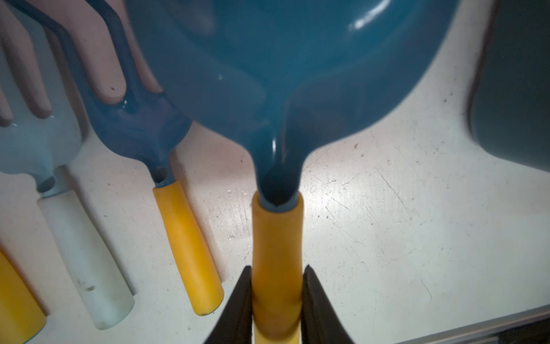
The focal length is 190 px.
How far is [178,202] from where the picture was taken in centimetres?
13.3

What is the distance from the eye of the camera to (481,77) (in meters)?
0.138

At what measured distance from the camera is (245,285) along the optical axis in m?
0.079

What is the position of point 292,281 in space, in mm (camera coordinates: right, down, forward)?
(7, 43, 79)

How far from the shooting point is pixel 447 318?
211 mm

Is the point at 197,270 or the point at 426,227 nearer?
the point at 197,270

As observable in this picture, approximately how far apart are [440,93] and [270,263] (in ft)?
0.558

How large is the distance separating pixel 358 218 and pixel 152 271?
0.594ft

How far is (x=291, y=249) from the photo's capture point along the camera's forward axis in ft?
0.254

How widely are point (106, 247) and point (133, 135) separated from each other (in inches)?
3.43

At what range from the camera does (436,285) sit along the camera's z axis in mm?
197

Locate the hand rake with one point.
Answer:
[276, 89]

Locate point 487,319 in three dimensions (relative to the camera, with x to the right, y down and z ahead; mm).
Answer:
(240, 160, 217)

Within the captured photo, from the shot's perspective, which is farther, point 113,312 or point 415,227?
point 415,227

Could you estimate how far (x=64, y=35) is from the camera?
0.370 feet

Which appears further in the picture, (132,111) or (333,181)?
(333,181)

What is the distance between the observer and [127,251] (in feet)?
0.509

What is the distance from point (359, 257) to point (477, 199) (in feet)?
0.383
